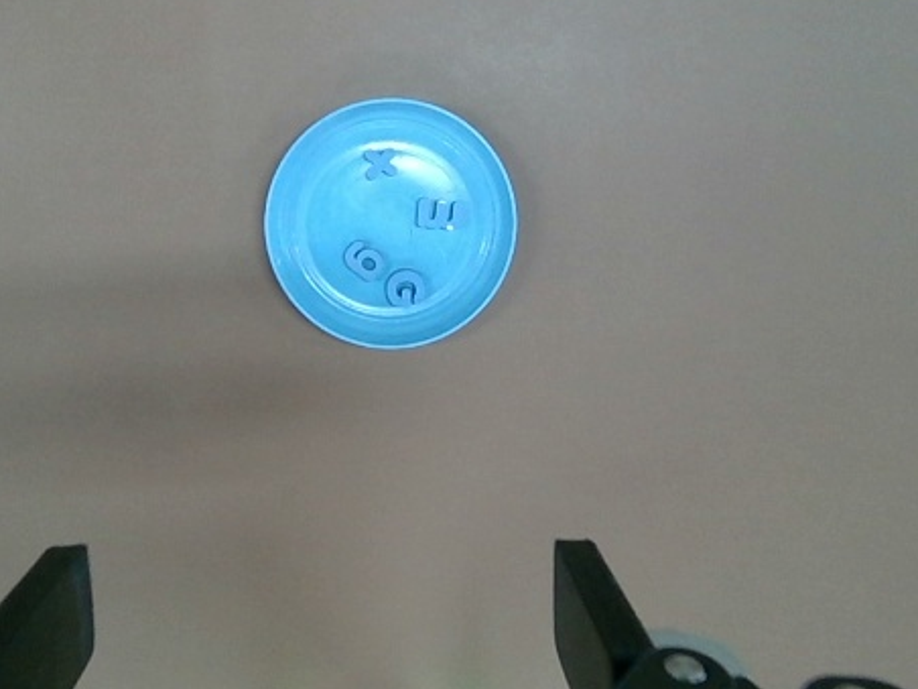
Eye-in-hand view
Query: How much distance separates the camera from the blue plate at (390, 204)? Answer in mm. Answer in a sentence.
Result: From the lens, the blue plate at (390, 204) is about 636 millimeters away.
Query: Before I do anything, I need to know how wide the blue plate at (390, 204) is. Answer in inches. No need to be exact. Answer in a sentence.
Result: The physical width of the blue plate at (390, 204) comes out to 8 inches.
